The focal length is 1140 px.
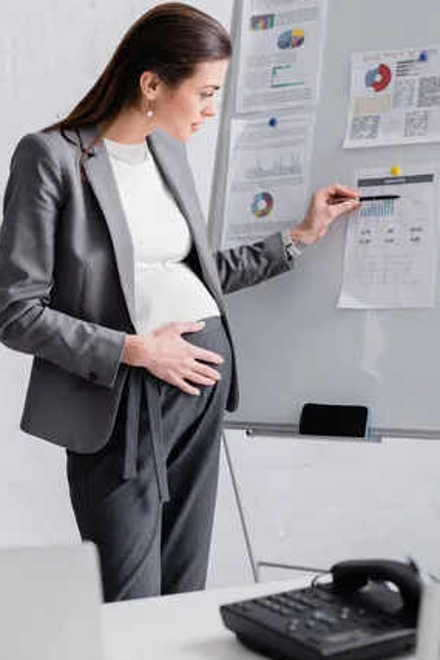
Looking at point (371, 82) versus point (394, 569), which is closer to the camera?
point (394, 569)

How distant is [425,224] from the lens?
2.27m

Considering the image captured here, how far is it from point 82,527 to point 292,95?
1.04 metres

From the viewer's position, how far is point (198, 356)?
82.0 inches

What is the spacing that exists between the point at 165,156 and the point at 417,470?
1415 mm

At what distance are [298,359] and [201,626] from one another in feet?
3.99

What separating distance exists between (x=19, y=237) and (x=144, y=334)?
0.28 meters

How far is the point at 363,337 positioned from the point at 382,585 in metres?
1.14

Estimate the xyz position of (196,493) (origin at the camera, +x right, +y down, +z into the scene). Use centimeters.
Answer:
(-4, 31, 215)

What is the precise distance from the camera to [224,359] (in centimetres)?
219

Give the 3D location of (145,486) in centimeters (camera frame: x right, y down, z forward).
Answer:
(-13, 28, 207)

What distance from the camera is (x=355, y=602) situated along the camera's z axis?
3.88 feet

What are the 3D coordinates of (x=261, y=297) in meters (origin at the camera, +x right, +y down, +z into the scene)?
(0.09, -0.07, 2.48)

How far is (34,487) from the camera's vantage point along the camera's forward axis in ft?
10.6

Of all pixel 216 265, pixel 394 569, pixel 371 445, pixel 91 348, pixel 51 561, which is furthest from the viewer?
pixel 371 445

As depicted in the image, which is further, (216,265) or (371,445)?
(371,445)

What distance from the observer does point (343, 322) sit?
236cm

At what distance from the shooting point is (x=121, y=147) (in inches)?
84.6

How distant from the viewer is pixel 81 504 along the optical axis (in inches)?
82.3

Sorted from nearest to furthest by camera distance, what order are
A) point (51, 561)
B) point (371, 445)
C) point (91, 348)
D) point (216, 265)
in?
point (51, 561)
point (91, 348)
point (216, 265)
point (371, 445)

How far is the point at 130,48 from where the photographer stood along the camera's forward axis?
210cm

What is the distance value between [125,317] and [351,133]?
0.67 metres

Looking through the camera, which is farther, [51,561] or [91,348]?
[91,348]
